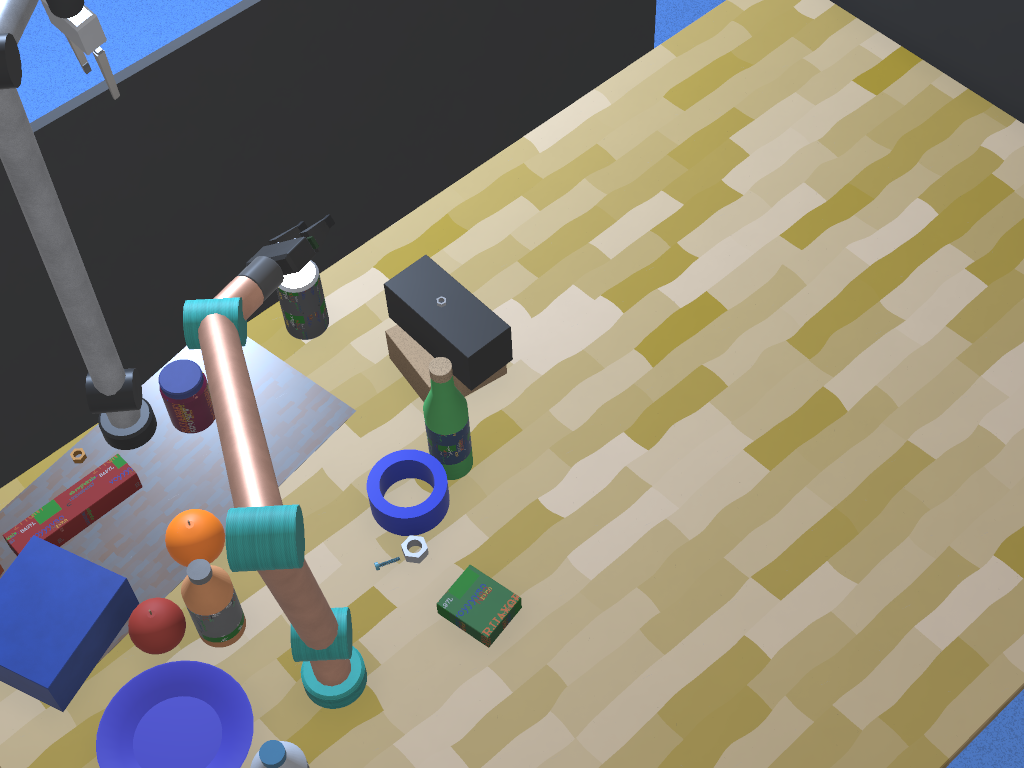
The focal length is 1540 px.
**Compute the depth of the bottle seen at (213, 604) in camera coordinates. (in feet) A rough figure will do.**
around 6 feet

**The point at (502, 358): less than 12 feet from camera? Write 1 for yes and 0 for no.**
1

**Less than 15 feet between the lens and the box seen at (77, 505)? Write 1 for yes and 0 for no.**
1

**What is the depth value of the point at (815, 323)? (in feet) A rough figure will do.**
around 8 feet

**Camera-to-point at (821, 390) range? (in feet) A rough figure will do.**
around 7 feet

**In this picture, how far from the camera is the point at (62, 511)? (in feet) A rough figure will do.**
around 7 feet

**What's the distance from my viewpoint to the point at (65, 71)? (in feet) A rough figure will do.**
around 12 feet

